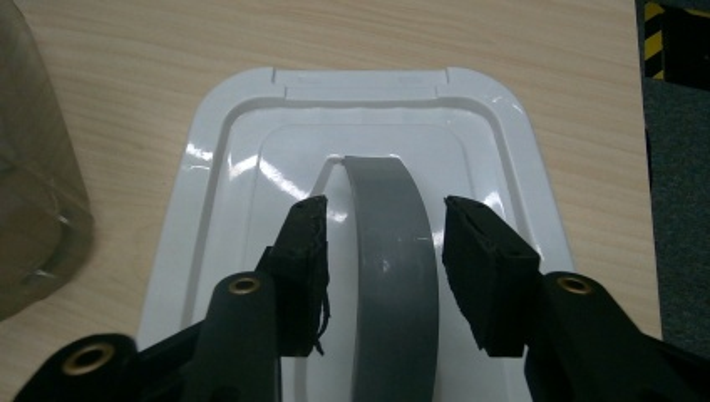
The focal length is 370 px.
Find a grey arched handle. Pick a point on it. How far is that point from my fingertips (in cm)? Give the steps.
Where the fingertips would meet: pixel (383, 222), depth ~ 11.2 cm
Grey arched handle: pixel (394, 252), depth ~ 11.1 cm
Ahead = object depth - fingertip depth = 11.1 - 11.2 = -0.1 cm
Right of the fingertips ~ 0.3 cm
Down from the fingertips ~ 0.9 cm
Straight-line distance = sqrt(ahead**2 + right**2 + down**2) = sqrt((-0.1)**2 + 0.3**2 + 0.9**2) = 1.0 cm
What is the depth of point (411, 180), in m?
0.136
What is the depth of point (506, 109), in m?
0.184
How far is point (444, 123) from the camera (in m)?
0.186
